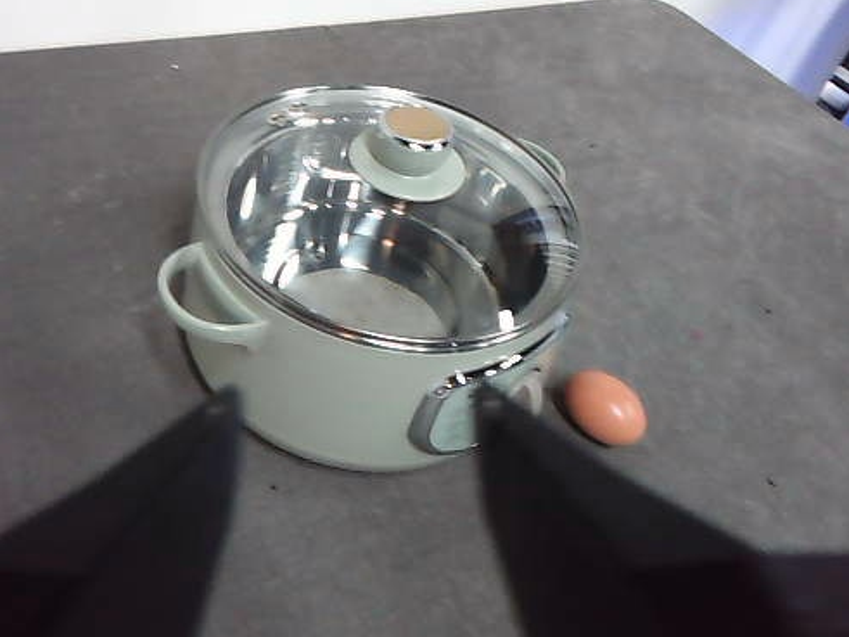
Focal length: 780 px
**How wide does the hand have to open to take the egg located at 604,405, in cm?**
5.0 cm

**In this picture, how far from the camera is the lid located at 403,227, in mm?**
It's roughly 584 mm from the lens.

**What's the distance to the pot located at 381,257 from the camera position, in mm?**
The pot located at 381,257 sits about 597 mm away.

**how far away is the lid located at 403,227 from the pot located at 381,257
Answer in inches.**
Straight line: 1.2 in.

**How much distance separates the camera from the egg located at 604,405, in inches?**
Approximately 20.6 in.

